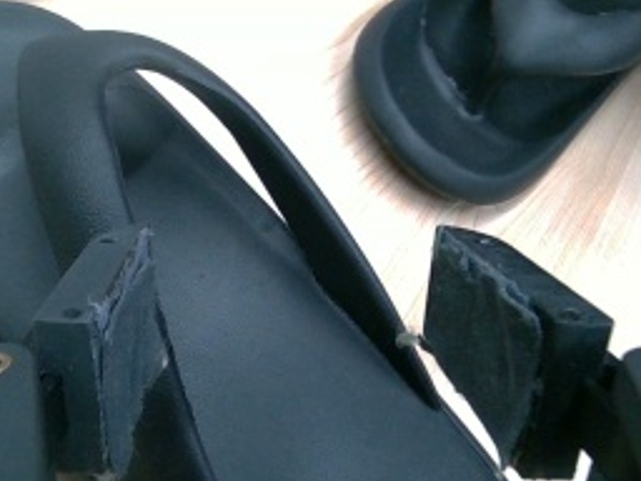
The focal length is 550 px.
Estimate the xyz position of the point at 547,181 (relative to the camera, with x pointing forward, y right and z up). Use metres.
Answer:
(0.295, 0.112, 0.029)

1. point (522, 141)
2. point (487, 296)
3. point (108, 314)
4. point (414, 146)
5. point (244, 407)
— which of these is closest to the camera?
point (108, 314)

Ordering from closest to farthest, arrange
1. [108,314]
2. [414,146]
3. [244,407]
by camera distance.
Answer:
[108,314] < [244,407] < [414,146]

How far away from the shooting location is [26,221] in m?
0.163

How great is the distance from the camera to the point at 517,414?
3.32 inches

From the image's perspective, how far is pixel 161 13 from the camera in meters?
0.247

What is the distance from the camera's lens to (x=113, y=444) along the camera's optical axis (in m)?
0.072

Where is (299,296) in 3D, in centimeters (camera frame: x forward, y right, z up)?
(17.7, -0.7, -1.8)

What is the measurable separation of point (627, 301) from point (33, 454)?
28.2cm

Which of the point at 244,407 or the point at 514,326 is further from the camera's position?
the point at 244,407

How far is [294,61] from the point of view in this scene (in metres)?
0.266

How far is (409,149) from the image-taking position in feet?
0.815

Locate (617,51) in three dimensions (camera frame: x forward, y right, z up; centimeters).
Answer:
(25.5, 12.4, 8.0)

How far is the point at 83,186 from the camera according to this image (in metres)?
0.131

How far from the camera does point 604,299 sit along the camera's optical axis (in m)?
0.271

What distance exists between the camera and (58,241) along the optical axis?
0.133 m

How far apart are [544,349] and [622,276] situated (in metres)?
0.232

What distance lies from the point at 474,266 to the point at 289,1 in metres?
0.230

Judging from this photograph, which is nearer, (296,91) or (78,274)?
(78,274)

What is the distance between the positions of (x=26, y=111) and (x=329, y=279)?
0.102 m

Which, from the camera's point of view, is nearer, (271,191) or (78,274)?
(78,274)

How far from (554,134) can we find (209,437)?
21.9 centimetres

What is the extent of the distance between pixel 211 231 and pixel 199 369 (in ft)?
0.155
